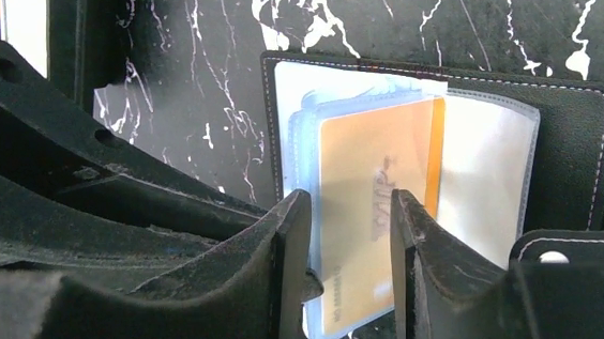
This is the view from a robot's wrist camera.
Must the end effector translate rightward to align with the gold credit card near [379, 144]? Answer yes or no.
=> yes
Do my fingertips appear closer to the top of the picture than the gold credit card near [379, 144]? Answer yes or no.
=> No.
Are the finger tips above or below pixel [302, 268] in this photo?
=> The finger tips appear above pixel [302, 268] in the photo.
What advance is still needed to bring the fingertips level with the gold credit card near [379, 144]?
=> 0.020 m from the fingertips.
